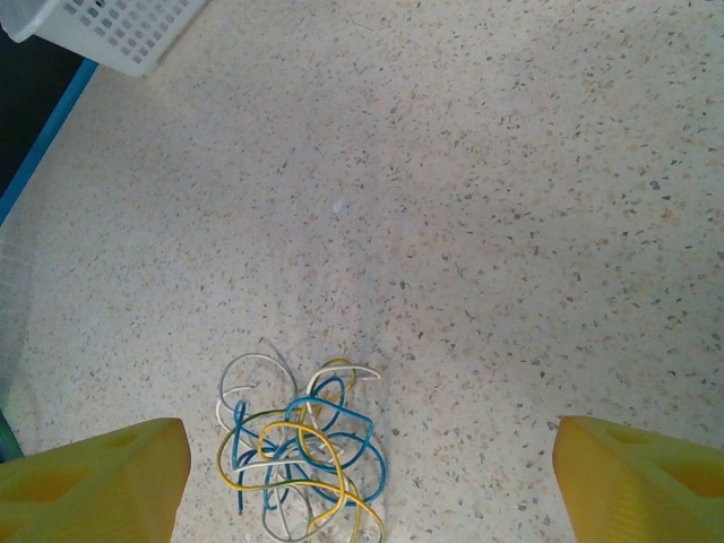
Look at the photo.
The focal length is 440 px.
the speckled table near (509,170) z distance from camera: 228 mm.
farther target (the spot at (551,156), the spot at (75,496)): The spot at (551,156).
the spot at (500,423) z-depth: 191 mm.
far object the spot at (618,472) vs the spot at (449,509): The spot at (449,509).
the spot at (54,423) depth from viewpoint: 346 mm.
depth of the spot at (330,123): 303 mm.
